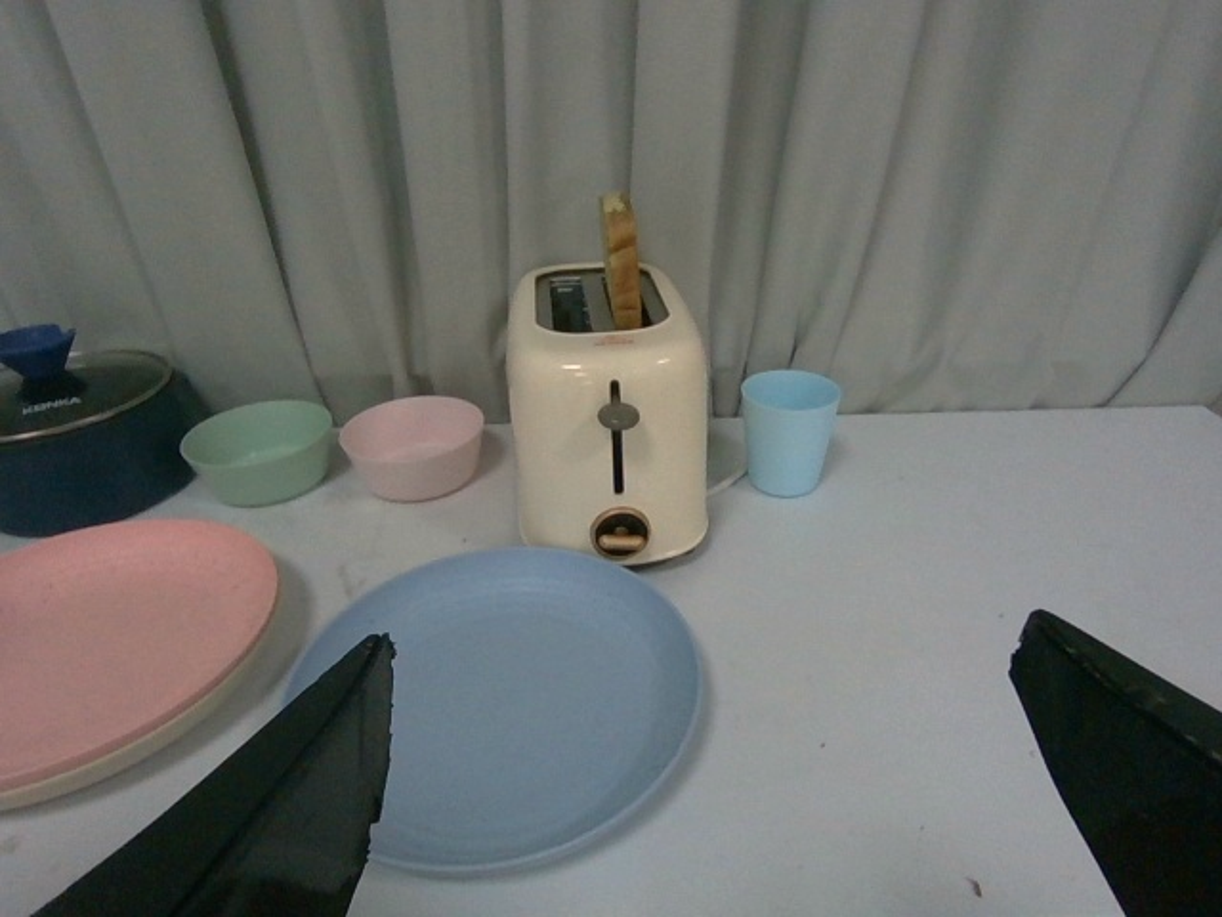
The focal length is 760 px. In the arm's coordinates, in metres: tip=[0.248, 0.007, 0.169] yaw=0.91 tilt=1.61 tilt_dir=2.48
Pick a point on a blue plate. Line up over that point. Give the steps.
Blue plate: at (506, 698)
Where the gripper would land: below the image
Error right in the image ≈ -0.077 m
Error up in the image ≈ 0.242 m
Image right, in the arm's axes = (cos(yaw), sin(yaw)) = (cos(0.91), sin(0.91)) = (0.614, 0.790)
Image up, in the arm's axes = (-sin(yaw), cos(yaw)) = (-0.790, 0.614)
Move = error right × image right + error up × image up = -0.077 × (0.614, 0.790) + 0.242 × (-0.790, 0.614) = (-0.238, 0.088) m
Goal = tip + move = (0.248, 0.007) + (-0.238, 0.088) = (0.010, 0.095) m
Distance to move = √((-0.238)² + 0.088²) = 0.254 m
Lined up before the move (within 0.02 m)? 0.254 ≥ 0.02, so no
